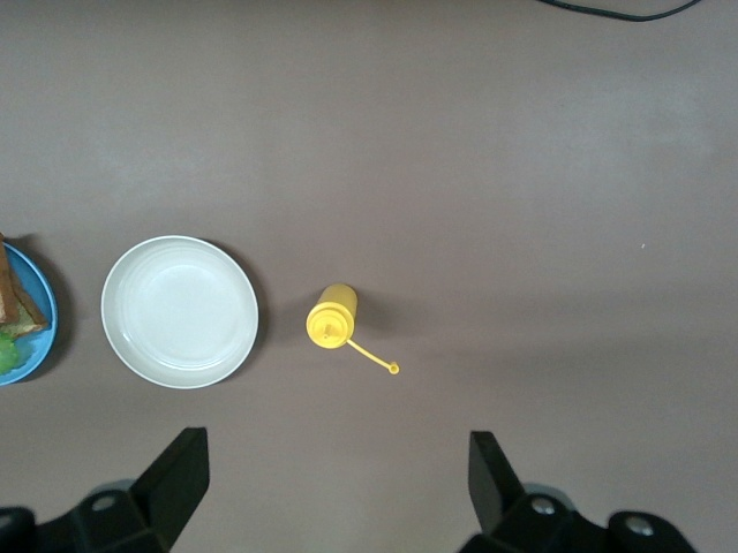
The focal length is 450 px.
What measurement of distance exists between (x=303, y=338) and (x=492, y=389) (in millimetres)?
264

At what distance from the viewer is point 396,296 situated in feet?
1.910

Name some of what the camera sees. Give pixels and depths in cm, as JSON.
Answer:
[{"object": "beige plate", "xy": [180, 312], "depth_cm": 58.3}]

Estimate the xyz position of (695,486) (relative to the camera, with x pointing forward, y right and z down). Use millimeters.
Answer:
(625, 458, 295)

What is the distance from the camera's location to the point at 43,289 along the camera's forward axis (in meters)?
0.575

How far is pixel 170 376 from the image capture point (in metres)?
0.583

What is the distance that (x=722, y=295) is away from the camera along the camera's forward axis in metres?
0.585

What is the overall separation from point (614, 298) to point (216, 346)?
1.733 ft

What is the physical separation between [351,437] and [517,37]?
556mm

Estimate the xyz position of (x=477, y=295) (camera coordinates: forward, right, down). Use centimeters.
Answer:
(58.3, 13.8, 2.2)

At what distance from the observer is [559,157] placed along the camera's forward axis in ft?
1.832

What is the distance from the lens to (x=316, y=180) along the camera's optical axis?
562 mm

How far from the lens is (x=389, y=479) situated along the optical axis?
622mm

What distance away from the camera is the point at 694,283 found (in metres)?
0.582

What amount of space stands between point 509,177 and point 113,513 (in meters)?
0.546

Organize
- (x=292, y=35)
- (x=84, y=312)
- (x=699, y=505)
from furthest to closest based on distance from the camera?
(x=699, y=505), (x=84, y=312), (x=292, y=35)

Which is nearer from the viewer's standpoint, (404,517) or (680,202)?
(680,202)

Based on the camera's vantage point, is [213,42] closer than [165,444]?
Yes
